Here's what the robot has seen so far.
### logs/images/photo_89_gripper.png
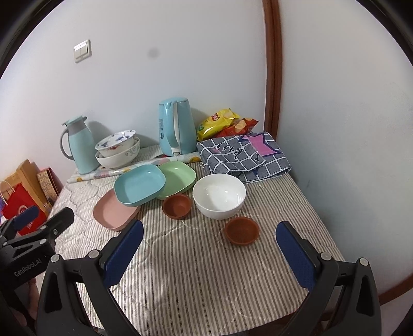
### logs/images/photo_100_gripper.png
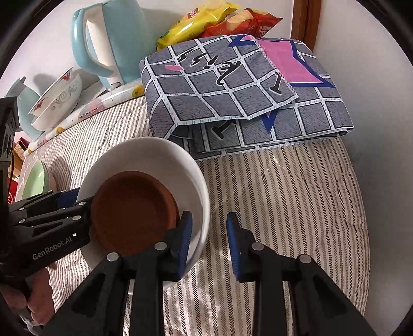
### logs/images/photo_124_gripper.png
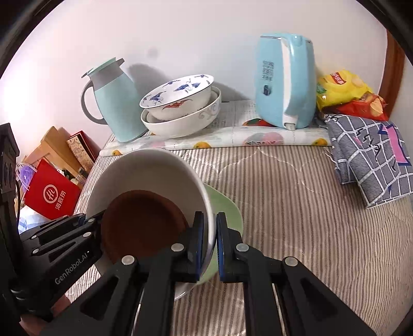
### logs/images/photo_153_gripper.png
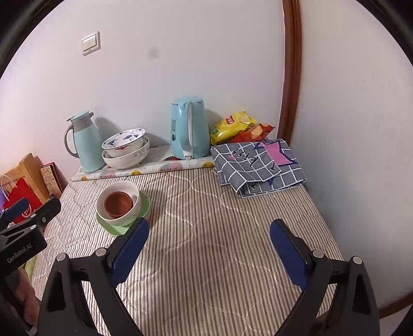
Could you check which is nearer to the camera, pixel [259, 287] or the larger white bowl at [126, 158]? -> pixel [259, 287]
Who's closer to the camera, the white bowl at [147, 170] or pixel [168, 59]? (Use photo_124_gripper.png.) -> white bowl at [147, 170]
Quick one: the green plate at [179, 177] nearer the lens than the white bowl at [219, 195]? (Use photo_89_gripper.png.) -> no
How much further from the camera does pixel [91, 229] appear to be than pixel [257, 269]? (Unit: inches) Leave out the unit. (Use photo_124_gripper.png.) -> 1.4
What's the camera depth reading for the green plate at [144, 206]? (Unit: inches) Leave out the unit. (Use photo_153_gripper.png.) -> 14.5
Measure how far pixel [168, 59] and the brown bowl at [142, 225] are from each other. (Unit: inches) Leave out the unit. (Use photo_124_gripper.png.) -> 16.8
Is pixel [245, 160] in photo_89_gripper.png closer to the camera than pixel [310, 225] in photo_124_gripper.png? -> no
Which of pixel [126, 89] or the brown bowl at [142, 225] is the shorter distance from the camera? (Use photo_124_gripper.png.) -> brown bowl at [142, 225]
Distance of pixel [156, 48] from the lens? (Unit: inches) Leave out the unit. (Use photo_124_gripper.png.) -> 12.2
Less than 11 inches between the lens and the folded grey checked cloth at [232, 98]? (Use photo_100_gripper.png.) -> yes
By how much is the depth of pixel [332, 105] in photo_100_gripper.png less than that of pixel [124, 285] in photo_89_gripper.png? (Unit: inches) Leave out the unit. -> 3.8
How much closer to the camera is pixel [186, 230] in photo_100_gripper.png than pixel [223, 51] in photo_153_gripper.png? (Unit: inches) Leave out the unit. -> 14.5
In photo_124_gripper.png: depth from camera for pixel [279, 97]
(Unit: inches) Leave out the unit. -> 10.1
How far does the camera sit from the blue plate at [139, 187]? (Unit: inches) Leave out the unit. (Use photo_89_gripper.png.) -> 16.4
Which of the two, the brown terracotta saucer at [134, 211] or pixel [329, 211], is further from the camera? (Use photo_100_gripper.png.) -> pixel [329, 211]
